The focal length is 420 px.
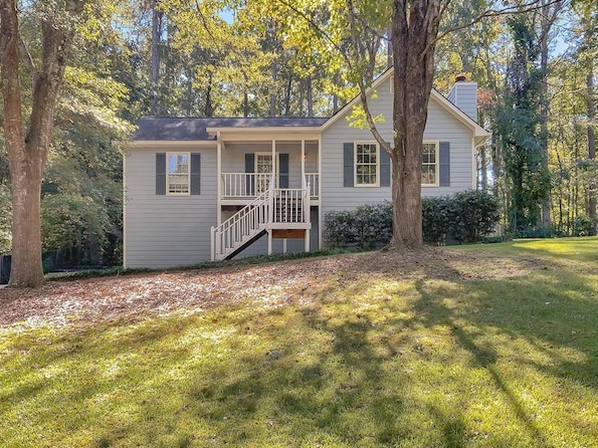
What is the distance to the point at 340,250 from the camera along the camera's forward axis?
10.9 m

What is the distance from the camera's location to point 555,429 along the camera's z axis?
2.47 m

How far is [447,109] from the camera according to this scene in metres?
12.8

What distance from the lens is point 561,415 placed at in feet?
8.55

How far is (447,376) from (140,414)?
225 centimetres

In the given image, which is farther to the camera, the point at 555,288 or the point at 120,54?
the point at 120,54

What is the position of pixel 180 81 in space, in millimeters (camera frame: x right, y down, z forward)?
(-7942, -9523, 27717)

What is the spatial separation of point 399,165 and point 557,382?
203 inches

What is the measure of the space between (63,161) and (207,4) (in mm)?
6788

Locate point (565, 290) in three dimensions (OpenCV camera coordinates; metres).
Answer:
(3.16, 0.79, 5.00)

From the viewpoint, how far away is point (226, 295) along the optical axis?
6.09 metres

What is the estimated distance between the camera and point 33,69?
25.1 ft

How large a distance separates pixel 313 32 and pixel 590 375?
794 centimetres

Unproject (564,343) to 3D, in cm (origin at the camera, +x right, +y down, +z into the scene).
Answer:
(227, 102, 362)

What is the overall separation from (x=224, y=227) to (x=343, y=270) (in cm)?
548

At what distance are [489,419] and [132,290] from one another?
5933mm

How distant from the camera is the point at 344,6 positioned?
8486mm

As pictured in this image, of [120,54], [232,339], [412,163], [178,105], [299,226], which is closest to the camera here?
[232,339]

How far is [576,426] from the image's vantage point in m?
2.49

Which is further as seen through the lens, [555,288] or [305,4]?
[305,4]

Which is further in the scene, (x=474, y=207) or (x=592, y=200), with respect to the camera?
(x=592, y=200)

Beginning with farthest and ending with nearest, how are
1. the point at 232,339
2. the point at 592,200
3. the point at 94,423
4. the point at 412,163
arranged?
1. the point at 592,200
2. the point at 412,163
3. the point at 232,339
4. the point at 94,423

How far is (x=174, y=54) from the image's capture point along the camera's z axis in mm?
26122
